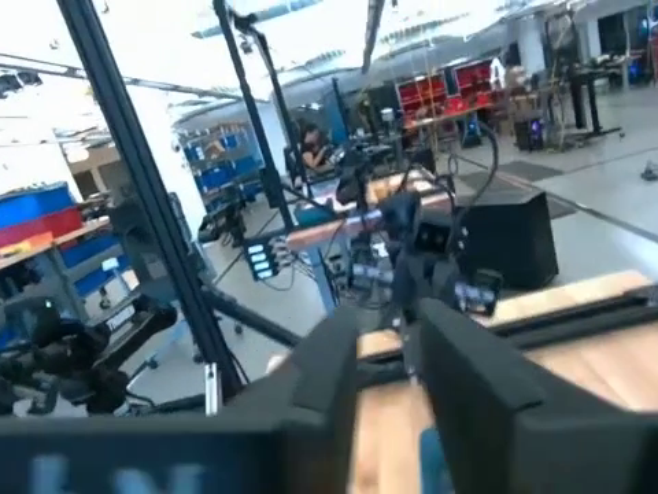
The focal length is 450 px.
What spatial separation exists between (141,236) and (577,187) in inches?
152.76

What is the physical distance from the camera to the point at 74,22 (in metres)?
0.611

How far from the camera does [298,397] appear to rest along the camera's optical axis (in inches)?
2.40

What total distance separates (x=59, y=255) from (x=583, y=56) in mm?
6112

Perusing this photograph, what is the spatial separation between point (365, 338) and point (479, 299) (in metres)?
0.388

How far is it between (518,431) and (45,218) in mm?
4163

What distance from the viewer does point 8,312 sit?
689mm

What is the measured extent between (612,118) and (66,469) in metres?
7.175

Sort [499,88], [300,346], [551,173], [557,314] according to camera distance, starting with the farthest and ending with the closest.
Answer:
[499,88]
[551,173]
[557,314]
[300,346]

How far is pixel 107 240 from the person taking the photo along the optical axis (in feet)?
12.807

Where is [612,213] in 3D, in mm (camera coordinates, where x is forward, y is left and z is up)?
(3305, -2219, 263)

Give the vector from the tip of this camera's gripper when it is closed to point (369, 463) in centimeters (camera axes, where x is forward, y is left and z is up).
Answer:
(45.5, -3.6, -25.9)

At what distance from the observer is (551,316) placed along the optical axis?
0.713m

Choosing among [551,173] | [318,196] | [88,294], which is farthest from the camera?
[551,173]

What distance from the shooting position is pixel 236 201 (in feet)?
6.931

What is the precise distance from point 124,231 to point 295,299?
4.139ft

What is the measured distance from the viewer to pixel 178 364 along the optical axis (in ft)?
9.973

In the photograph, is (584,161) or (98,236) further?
(584,161)

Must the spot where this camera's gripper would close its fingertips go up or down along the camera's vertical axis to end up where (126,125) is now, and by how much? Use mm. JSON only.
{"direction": "up", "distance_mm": 193}

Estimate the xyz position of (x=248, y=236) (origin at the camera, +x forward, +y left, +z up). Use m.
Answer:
(2.137, 0.379, 0.050)

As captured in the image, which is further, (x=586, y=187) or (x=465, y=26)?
(x=465, y=26)

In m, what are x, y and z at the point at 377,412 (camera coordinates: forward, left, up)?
(0.655, -0.073, -0.246)

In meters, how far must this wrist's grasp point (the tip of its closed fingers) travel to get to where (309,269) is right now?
1.997

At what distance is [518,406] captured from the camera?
0.060 meters

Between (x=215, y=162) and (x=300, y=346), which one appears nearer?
(x=300, y=346)

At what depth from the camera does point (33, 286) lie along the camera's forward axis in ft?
11.563

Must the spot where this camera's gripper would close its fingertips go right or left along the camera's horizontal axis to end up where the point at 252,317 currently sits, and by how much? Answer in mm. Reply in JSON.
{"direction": "left", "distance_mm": 137}
